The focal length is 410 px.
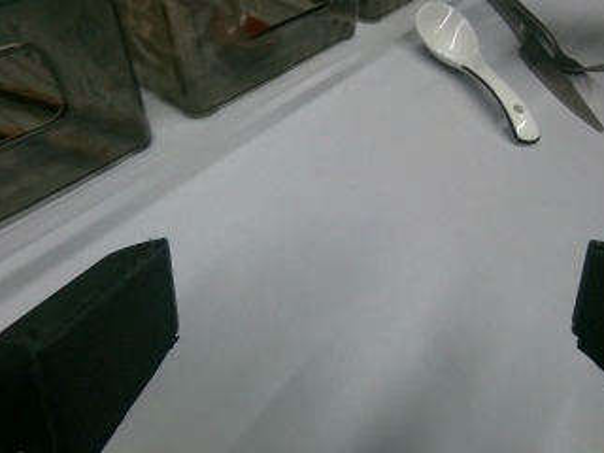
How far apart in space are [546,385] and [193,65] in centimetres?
20.3

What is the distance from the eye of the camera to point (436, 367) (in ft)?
0.451

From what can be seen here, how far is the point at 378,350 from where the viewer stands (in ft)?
0.464

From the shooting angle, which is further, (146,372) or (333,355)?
(333,355)

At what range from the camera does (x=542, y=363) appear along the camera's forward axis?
13.8cm

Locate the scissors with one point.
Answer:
(589, 65)

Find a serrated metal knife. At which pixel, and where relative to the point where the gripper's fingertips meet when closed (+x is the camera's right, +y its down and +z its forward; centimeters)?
(563, 91), offset (15.2, -9.6, 14.1)

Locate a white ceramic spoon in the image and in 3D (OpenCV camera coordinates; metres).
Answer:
(476, 57), at (0.114, -0.110, 0.257)

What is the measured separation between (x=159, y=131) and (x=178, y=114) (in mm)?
16

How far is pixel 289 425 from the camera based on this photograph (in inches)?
4.95

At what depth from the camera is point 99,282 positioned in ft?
0.230

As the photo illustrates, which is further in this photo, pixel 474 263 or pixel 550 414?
pixel 474 263

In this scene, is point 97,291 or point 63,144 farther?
point 63,144

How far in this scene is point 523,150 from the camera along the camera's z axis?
8.43 inches

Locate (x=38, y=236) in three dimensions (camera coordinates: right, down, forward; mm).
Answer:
(-104, 4, 171)

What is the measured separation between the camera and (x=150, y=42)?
20.5cm

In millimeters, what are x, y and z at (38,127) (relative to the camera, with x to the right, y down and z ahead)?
(-100, -38, 164)

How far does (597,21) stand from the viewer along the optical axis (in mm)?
327

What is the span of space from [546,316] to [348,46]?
0.704 ft

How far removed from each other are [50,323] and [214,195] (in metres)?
0.131
